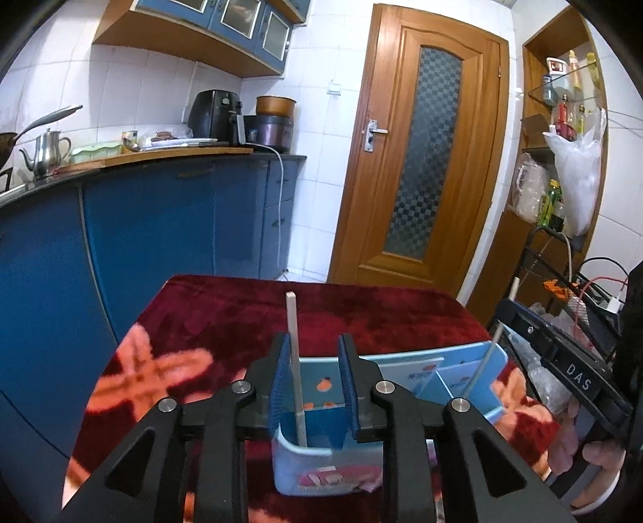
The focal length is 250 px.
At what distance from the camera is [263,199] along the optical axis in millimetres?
1120

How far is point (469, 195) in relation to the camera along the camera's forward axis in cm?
115.6

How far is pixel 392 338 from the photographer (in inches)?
13.23

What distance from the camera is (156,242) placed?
57.5 centimetres

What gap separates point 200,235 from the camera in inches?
29.91

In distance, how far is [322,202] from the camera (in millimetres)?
1468

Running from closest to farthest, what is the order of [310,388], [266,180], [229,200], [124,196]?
[310,388] < [124,196] < [229,200] < [266,180]

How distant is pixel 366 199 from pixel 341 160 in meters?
0.28

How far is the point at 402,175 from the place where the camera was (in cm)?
120.4

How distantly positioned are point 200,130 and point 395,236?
3.792 feet

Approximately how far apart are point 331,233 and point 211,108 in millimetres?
1008

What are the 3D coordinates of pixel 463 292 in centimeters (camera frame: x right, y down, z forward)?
(93.4, 10.7, 137.4)

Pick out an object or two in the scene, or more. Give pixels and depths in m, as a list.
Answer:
- holder [402,370]: 0.160 m
- desk [241,314]: 0.331 m

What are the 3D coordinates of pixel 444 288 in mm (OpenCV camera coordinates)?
(809, 84, 1415)

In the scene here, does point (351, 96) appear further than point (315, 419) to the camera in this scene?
Yes

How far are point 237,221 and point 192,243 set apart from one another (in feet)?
0.88

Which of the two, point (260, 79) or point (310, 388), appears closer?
point (310, 388)

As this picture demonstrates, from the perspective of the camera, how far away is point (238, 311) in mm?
336
